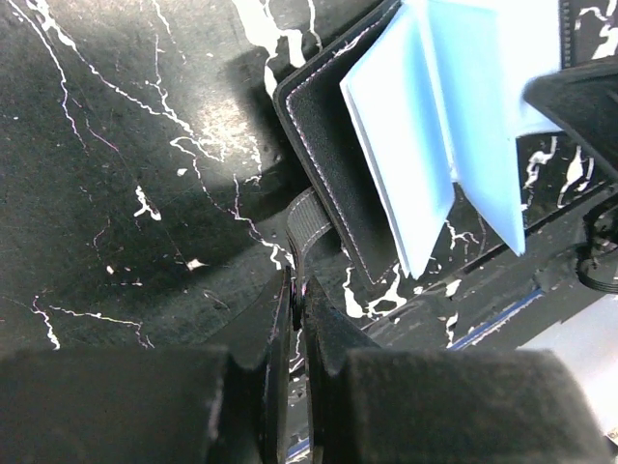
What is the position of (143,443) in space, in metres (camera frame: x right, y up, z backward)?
(-0.012, -0.016, -0.029)

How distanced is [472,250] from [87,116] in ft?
0.740

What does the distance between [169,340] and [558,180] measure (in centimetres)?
26.1

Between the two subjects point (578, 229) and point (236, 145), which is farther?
point (578, 229)

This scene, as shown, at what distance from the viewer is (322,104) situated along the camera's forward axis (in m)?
0.145

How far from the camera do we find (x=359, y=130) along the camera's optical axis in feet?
0.451

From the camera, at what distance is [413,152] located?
0.166 m

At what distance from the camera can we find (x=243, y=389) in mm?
44

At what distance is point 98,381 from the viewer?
1.27 inches

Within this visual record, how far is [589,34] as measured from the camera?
20.5 cm

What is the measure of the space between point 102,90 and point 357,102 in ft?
0.285

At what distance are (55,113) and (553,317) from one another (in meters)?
0.387

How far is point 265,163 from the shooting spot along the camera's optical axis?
0.532ft

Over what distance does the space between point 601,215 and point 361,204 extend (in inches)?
8.97

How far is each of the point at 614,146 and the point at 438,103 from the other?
0.080m

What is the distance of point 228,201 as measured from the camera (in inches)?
6.42

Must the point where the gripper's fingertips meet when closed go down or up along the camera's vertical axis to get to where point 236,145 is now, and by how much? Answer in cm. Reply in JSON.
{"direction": "up", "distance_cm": 5.5}

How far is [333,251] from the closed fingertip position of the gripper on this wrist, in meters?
0.053

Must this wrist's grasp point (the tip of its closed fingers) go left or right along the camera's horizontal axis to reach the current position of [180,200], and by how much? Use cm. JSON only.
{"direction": "left", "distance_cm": 4.8}

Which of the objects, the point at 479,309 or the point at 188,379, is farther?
the point at 479,309

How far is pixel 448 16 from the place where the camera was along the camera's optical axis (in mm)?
146

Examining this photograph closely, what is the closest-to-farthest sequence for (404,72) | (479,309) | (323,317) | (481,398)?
(481,398) < (323,317) < (404,72) < (479,309)

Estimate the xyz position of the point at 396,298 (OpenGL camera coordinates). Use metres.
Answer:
(0.059, -0.039, -0.236)

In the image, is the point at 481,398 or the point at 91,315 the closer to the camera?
the point at 481,398

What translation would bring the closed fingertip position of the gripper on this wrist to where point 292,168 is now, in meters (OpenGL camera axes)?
(-0.003, 0.048, -0.019)

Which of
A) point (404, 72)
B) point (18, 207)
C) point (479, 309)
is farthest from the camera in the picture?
point (479, 309)

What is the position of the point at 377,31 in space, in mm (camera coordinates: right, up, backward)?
(29, 79, -147)
